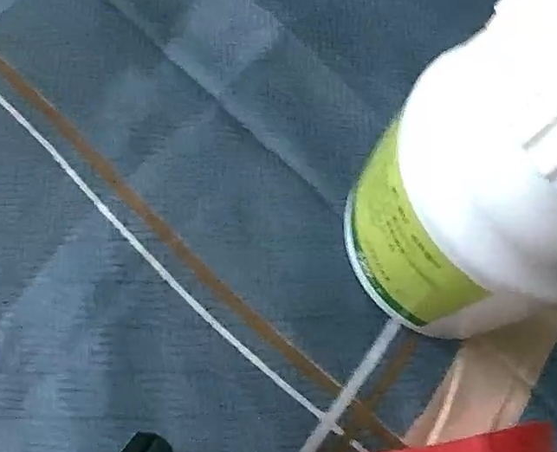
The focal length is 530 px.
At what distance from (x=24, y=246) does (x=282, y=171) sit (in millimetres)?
71

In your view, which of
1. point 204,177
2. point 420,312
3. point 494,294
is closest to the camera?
point 494,294

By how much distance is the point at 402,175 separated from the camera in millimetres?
101

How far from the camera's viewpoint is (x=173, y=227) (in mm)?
135

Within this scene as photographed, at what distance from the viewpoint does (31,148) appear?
0.136m

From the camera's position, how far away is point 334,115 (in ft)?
0.492

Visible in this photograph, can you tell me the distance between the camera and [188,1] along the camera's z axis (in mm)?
155

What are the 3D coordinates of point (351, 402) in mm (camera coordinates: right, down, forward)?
(17, 43, 126)

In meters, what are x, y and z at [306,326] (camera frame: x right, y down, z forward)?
(0.007, 0.025, 0.131)

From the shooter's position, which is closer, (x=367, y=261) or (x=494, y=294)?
(x=494, y=294)

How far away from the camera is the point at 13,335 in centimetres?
12.0

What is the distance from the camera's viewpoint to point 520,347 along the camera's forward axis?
13.5 cm

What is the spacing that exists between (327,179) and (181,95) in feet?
0.156

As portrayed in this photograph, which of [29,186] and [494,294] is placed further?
[29,186]

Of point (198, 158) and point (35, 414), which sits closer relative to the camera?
point (35, 414)

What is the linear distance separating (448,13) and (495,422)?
13.3 cm

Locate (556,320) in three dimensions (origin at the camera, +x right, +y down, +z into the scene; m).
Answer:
(0.081, 0.027, 0.139)

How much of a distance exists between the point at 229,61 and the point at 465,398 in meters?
0.115

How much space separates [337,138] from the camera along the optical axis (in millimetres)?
148

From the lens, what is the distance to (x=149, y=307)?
0.127 m

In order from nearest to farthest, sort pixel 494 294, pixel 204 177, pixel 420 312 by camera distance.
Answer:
1. pixel 494 294
2. pixel 420 312
3. pixel 204 177

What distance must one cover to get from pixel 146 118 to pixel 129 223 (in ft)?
0.099

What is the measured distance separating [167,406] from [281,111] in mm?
84
